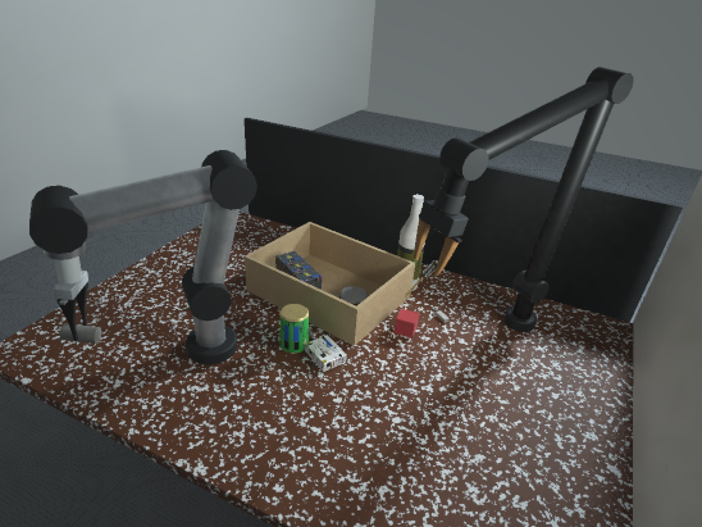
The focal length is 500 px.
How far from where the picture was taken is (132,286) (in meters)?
1.489

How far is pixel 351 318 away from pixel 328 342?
87 millimetres

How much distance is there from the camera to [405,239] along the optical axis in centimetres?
147.6

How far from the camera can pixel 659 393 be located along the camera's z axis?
3.417 feet

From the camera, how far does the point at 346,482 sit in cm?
97.2

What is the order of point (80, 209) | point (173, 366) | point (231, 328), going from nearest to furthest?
point (80, 209) < point (173, 366) < point (231, 328)

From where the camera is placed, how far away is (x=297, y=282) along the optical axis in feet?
4.445

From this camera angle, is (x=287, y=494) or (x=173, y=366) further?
(x=173, y=366)

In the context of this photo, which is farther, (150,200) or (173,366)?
(173,366)

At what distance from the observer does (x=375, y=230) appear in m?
1.915

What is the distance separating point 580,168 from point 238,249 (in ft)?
3.522

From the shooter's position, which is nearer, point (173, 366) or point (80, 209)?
point (80, 209)

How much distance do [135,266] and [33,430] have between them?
82.3 cm

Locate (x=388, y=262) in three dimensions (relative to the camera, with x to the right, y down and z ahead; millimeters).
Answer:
(114, -4, 1521)

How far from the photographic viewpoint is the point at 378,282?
1578mm

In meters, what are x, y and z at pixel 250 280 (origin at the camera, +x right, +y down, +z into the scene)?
(-0.298, 0.050, 1.477)

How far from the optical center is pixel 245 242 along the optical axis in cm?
175.8

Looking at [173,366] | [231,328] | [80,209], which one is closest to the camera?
[80,209]

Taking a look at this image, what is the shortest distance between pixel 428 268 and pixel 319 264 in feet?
1.998

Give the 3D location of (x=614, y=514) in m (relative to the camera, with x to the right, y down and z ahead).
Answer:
(0.501, 0.478, 0.956)

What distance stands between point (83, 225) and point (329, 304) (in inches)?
24.34

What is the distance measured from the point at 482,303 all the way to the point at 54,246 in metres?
1.143

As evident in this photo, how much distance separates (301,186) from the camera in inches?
77.67
